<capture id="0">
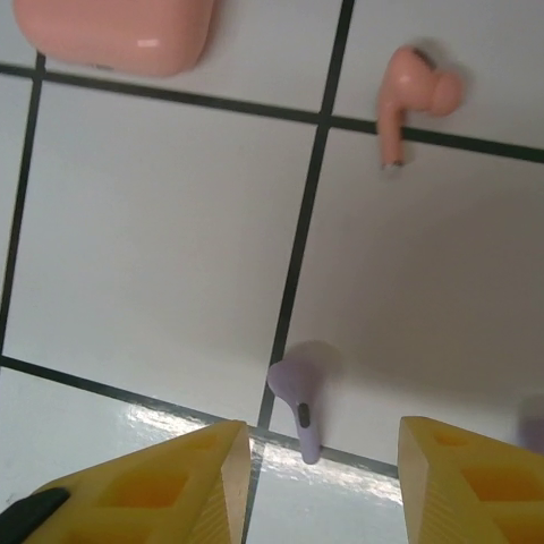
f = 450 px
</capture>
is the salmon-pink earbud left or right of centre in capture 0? right
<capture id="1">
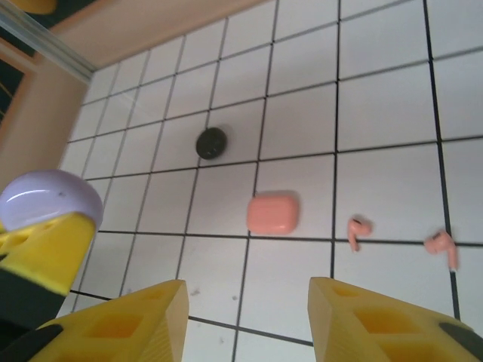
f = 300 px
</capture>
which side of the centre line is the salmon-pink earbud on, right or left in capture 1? right
